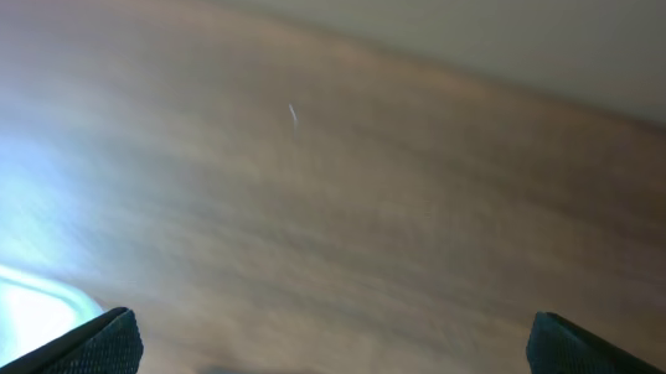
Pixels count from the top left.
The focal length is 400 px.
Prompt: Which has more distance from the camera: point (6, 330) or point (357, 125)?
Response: Point (357, 125)

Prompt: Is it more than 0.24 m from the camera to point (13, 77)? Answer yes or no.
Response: Yes

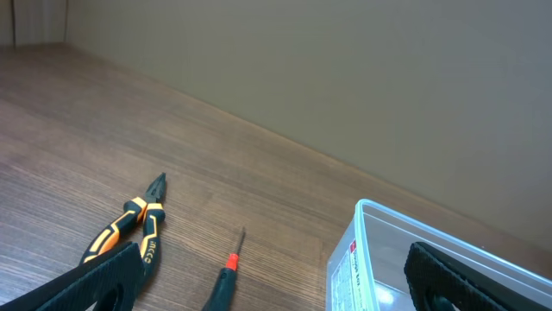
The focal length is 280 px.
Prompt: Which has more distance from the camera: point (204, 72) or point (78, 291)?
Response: Point (204, 72)

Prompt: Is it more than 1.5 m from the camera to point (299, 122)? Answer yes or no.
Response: No

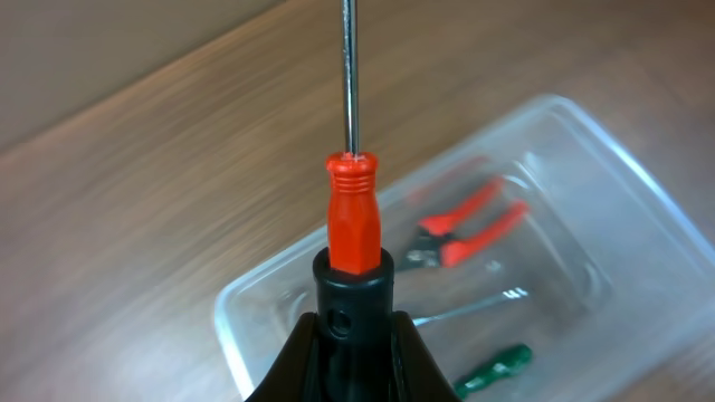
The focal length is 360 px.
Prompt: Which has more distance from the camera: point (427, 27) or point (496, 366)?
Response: Point (427, 27)

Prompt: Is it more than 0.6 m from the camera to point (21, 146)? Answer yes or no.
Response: No

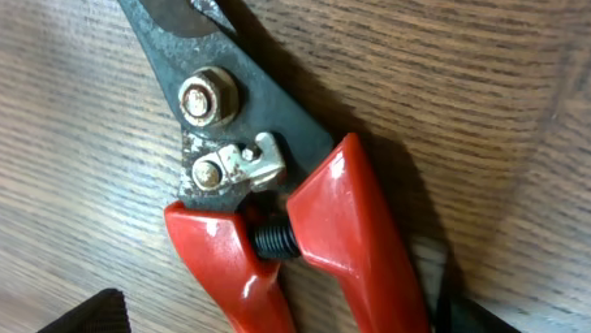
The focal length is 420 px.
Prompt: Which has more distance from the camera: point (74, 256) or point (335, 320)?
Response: Point (74, 256)

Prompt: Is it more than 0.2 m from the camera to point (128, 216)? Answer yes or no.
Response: No

